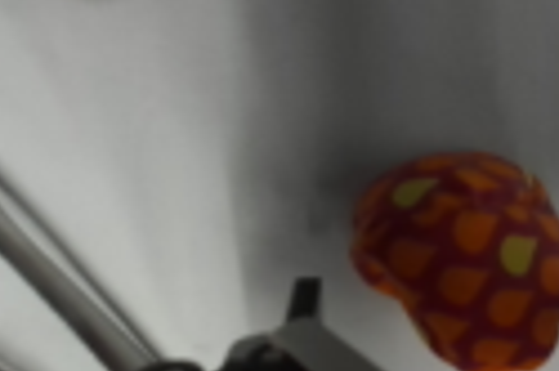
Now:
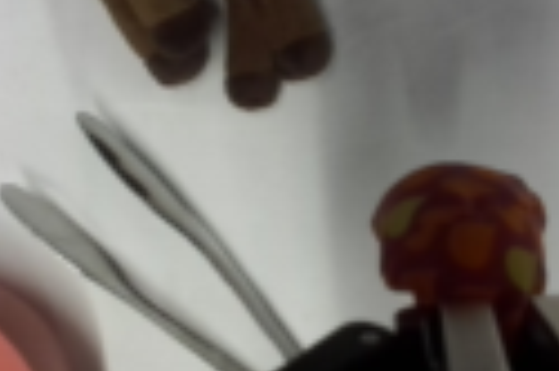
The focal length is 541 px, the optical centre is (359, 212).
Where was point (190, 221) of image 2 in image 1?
out of view
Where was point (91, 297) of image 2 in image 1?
out of view
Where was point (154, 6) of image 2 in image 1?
out of view
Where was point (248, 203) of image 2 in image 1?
[88, 162]
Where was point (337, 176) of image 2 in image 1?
[244, 114]
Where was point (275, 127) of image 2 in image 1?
[125, 22]
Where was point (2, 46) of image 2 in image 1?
out of view
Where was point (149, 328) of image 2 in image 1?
out of view
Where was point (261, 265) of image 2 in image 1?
[121, 269]
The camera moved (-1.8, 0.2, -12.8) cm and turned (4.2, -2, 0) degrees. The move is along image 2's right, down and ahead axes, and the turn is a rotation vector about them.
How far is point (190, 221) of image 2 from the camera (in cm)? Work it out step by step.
Same point in image 1: out of view, so can't triangulate
Estimated depth ≈ 30.2 cm
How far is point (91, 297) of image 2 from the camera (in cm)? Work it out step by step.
Same point in image 1: out of view, so can't triangulate
Estimated depth ≈ 31.8 cm
